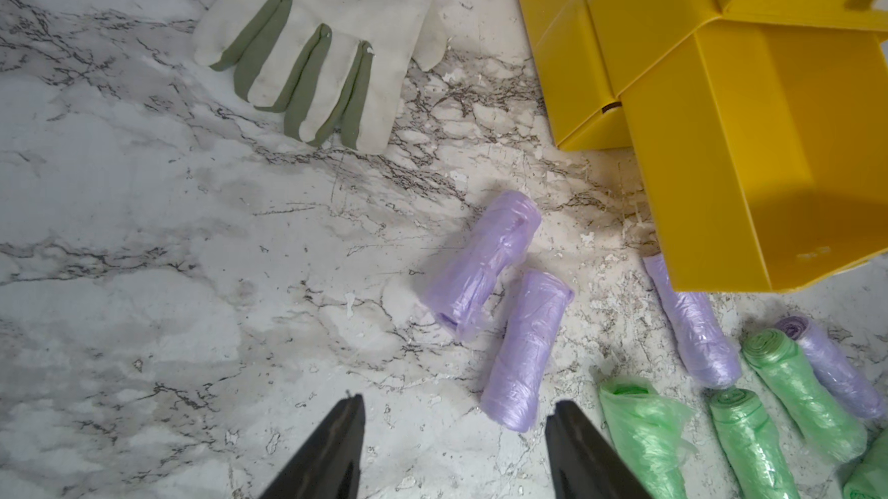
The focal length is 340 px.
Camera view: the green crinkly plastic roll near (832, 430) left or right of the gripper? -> right
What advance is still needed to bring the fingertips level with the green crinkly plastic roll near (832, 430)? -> ~11.3 cm
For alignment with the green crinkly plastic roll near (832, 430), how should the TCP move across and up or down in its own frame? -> right by 31.4 cm and down by 18.2 cm
